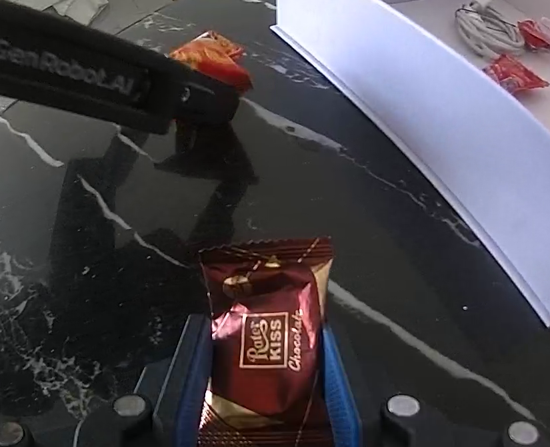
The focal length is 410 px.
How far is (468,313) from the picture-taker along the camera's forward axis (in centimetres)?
13.3

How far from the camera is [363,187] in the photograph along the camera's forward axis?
0.166 metres

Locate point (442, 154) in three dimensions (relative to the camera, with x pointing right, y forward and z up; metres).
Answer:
(0.067, 0.154, 0.028)

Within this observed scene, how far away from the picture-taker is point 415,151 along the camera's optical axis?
0.170 m

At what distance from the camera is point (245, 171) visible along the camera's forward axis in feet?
0.563

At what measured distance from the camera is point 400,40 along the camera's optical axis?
0.146m

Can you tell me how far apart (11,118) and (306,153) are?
177mm

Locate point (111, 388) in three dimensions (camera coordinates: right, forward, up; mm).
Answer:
(-54, 120, -55)

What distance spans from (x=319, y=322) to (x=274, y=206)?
59 mm

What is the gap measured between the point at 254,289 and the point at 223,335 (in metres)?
0.016

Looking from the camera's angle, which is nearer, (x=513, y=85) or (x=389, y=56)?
(x=389, y=56)

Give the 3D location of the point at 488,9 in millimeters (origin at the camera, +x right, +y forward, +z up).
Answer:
(160, 246, 159)

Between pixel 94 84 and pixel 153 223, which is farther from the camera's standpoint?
pixel 153 223

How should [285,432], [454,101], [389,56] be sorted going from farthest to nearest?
[389,56]
[454,101]
[285,432]

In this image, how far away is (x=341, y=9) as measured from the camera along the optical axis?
6.70 inches

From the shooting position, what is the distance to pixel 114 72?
84 millimetres

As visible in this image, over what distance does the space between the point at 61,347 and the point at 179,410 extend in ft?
0.246

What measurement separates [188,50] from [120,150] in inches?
2.24

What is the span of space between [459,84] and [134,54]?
0.353 ft

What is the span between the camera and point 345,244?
151 millimetres

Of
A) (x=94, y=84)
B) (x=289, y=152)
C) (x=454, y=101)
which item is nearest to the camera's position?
(x=94, y=84)

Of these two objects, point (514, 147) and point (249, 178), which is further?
point (249, 178)

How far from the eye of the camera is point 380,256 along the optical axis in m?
0.148
